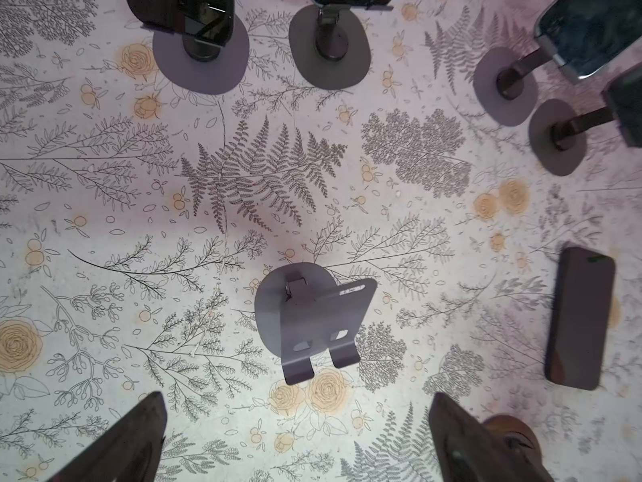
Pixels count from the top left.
(1) Is the miss distance between the gripper's straight path and the phone stand seen at (295, 337) greater than 1.4 cm?
Solution: Yes.
(2) Which way do we move the grey stand seen at (206, 69) to line it up with the gripper, right or left in the photo?
Solution: Right.
(3) which way does the grey stand seen at (206, 69) move in the image to get to the phone stand seen at (295, 337), up or down?
Solution: Down.
(4) Does the gripper overshoot the phone stand seen at (295, 337) with its fingertips when it advances 15 cm in its pointing direction?
Solution: Yes.
